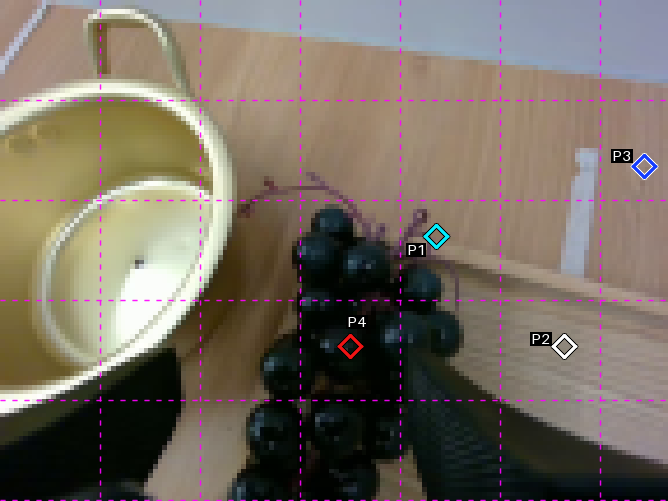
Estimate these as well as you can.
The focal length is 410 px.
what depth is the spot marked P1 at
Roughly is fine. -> About 225 millimetres.
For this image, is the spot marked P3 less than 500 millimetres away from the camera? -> Yes.
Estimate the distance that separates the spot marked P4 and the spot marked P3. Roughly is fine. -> About 202 millimetres.
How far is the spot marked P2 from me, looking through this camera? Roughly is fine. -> Roughly 188 millimetres.
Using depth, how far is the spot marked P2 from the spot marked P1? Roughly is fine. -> Approximately 82 millimetres.
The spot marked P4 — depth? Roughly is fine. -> Around 148 millimetres.
